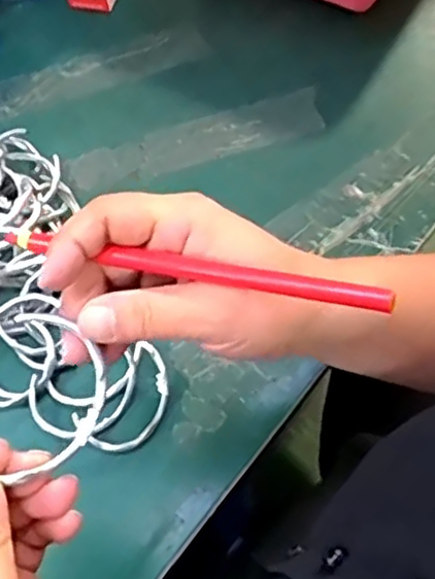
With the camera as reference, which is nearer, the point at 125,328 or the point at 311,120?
the point at 125,328

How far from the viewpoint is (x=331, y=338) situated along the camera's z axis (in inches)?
12.05

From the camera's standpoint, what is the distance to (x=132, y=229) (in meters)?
0.265

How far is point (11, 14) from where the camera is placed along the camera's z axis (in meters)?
0.566

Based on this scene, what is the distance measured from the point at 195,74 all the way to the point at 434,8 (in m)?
0.205

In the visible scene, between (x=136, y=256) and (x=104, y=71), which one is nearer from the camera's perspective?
(x=136, y=256)

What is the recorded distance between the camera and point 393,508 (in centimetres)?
27.2

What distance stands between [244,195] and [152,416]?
172mm

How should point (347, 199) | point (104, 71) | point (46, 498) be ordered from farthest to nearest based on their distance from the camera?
point (104, 71) > point (347, 199) > point (46, 498)

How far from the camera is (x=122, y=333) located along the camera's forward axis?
26.4cm

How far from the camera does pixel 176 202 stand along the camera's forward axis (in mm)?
269

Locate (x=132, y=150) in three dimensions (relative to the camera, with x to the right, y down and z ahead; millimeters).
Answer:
(-65, -107, 496)

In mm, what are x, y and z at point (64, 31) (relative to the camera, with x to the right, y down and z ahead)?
(-136, -229, 558)

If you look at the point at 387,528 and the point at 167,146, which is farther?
the point at 167,146

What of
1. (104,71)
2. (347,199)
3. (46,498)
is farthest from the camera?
(104,71)

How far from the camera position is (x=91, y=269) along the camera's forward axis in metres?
0.281

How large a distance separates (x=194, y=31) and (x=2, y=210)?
0.776 ft

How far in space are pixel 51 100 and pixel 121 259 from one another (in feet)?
0.999

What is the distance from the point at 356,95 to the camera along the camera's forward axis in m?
0.520

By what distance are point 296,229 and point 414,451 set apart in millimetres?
213

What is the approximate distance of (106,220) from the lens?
261 millimetres

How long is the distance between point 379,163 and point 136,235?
0.284m

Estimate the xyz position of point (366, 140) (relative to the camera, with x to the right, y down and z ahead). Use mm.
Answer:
(115, -116, 502)
